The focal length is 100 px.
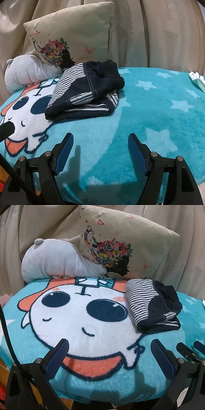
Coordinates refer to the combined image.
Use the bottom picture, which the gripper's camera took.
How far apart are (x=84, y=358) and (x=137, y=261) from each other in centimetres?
33.8

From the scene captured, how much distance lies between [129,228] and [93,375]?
38.1 centimetres

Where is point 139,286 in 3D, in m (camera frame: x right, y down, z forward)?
(0.099, -0.059, 0.247)

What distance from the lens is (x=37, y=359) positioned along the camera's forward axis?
0.06 meters

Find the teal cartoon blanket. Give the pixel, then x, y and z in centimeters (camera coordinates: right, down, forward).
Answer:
(95, 383), at (-1.4, 11.4, 11.3)

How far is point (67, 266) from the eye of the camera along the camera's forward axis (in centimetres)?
34.8

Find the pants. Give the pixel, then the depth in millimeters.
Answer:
(152, 304), 215 millimeters

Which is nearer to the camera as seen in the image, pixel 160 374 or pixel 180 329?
pixel 160 374

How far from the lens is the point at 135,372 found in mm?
125

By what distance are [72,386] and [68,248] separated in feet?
1.39

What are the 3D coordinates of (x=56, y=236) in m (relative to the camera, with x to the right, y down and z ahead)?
(-0.268, -0.398, 0.387)

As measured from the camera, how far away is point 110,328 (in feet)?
0.66

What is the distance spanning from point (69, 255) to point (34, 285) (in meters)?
0.21

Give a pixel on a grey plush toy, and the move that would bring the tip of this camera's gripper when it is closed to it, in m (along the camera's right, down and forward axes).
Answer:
[58, 260], offset (-0.186, -0.226, 0.195)

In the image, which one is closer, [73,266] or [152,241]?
[152,241]

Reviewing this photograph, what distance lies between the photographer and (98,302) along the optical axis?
272 mm

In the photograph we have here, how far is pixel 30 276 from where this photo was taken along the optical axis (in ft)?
1.22

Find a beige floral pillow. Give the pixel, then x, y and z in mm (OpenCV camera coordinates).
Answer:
[126, 247], at (75, -200, 273)

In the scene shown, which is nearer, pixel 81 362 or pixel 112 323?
pixel 81 362

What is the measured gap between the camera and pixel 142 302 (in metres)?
0.22

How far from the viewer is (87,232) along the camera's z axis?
0.892 ft
